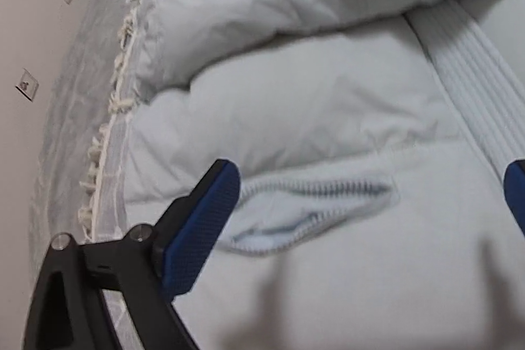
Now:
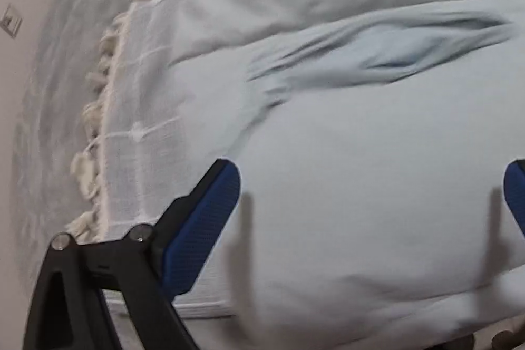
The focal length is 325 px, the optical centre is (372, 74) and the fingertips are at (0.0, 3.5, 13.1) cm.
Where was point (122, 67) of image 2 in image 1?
[105, 178]
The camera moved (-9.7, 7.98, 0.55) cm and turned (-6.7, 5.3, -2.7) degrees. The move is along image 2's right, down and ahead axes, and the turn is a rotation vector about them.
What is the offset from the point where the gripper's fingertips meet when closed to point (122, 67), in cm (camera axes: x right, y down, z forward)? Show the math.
Match in image 1: (105, 178)
Lens distortion: too large to triangulate
Depth by eye ≈ 23.3 cm
Right of the camera ≈ -22.9 cm
Down from the camera ≈ -0.6 cm
From the fingertips = (right, down, depth) - fingertips = (-22.9, -0.6, 23.3) - (0.0, 3.5, 13.1) = (-22.9, -4.1, 10.2) cm
Between the fingers? no
